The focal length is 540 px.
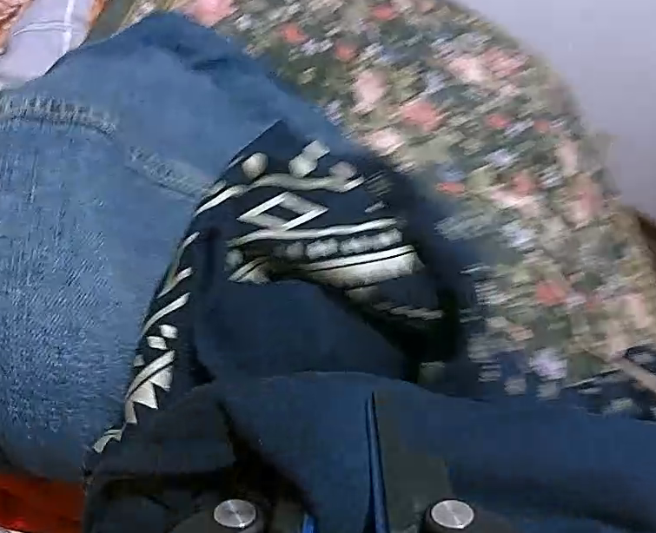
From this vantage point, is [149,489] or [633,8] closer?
[149,489]

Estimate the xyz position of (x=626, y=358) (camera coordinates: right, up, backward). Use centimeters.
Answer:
(23.6, -7.3, -37.2)

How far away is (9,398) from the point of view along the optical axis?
0.124 metres

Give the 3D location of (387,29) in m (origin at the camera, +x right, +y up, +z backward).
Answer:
(0.070, 0.291, -0.605)

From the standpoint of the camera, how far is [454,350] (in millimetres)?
183

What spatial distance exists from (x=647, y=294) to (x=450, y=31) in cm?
44.9

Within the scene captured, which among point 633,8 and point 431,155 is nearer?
point 431,155

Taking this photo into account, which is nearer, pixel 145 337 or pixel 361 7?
pixel 145 337

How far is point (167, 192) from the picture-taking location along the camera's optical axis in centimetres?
20.2

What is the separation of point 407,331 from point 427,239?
0.036m

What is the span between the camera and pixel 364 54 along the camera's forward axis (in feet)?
1.822

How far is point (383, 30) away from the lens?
59.8cm

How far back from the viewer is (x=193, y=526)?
0.234ft

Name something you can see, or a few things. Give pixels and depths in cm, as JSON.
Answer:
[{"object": "navy patterned garment", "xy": [518, 456], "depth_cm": 11.3}, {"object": "floral bedspread", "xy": [475, 108], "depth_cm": 58.6}]

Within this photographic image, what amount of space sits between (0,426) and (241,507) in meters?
0.090

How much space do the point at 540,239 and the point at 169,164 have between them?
12.97 inches

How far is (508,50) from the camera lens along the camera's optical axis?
2.311 ft

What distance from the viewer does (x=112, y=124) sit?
0.193m
